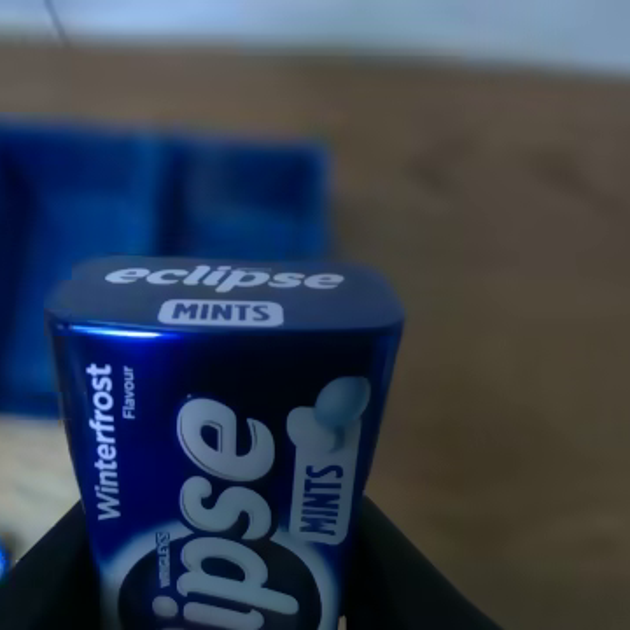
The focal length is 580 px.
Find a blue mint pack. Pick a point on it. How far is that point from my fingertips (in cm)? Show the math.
Where the fingertips would meet: at (238, 496), depth ~ 9.9 cm
Blue mint pack: at (226, 356), depth ~ 5.5 cm
Ahead = object depth - fingertip depth = 5.5 - 9.9 = -4.4 cm
Right of the fingertips ~ -0.1 cm
Down from the fingertips ~ -2.7 cm
Total distance = sqrt(ahead**2 + right**2 + down**2) = sqrt((-4.4)**2 + (-0.1)**2 + (-2.7)**2) = 5.2 cm
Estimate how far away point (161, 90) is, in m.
0.42
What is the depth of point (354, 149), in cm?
40.4
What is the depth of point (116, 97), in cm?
41.6
